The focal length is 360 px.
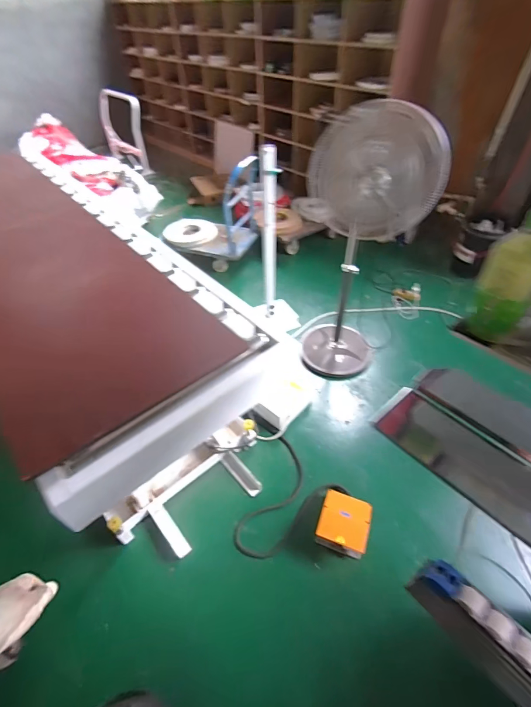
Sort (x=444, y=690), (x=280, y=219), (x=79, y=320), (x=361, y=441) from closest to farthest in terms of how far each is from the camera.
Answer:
(x=79, y=320)
(x=444, y=690)
(x=361, y=441)
(x=280, y=219)

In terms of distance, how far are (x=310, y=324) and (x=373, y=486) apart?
1.065m

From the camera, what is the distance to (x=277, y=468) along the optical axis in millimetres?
1607

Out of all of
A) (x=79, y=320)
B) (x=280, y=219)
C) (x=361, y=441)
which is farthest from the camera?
(x=280, y=219)

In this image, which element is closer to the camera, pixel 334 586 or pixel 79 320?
pixel 79 320

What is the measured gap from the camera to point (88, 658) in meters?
1.162

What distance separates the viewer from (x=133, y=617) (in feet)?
4.080

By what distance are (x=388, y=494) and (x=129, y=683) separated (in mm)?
1118

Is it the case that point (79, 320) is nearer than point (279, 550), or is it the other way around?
point (79, 320)

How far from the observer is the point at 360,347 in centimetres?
203.0

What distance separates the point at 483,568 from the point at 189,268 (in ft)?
5.250

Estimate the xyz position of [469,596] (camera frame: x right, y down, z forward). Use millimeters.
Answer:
(300, 358, 524)

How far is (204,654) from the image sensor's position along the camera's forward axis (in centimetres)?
120.9

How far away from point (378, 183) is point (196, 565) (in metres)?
1.573

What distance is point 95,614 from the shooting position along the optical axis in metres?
1.241

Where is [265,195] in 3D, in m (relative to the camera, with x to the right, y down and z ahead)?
(0.001, -0.802, 1.807)

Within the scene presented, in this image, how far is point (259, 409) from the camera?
172.0cm

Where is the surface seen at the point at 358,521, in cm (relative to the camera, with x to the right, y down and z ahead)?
(34.8, 63.1, 133.8)

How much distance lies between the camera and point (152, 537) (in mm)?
1414

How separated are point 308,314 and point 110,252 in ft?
5.077

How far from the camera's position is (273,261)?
200.5cm

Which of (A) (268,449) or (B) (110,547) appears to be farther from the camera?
(A) (268,449)

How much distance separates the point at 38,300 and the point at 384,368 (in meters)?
1.695
